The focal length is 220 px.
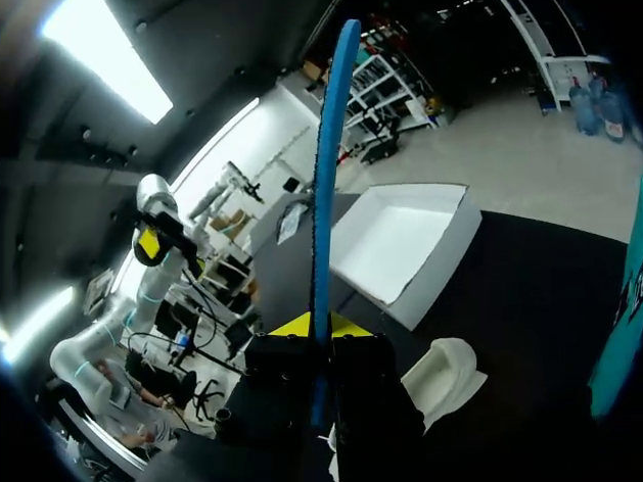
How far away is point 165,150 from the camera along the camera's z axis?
357.8cm

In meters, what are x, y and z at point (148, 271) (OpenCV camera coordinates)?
(-0.525, 0.095, 0.501)

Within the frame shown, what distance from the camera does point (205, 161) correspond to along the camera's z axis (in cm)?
401.9

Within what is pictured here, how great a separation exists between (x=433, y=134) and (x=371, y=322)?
3.113 m

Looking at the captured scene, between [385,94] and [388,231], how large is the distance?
13.298 ft

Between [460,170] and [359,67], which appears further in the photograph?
[359,67]

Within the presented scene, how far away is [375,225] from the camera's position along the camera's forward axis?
2.272 ft

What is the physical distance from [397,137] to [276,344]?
151.59 inches

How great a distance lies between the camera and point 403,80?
90.59 inches

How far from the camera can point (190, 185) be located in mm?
4023

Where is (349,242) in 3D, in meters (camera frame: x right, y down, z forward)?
(0.089, 0.005, 0.702)

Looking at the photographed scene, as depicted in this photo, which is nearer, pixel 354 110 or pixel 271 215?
pixel 271 215

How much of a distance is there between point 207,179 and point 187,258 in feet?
15.133

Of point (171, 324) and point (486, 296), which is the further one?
point (171, 324)

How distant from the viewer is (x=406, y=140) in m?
3.131

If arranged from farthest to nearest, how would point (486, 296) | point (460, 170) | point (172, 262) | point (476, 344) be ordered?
point (460, 170)
point (172, 262)
point (486, 296)
point (476, 344)

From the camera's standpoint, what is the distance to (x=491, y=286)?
0.283m

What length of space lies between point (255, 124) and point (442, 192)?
4.797 m

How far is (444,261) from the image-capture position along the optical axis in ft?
1.136

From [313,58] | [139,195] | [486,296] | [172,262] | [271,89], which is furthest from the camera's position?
[271,89]

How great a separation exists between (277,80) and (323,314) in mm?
5478

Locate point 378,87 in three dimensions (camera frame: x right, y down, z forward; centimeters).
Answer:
(107.7, -289.1, 322.8)

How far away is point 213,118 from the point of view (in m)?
3.781
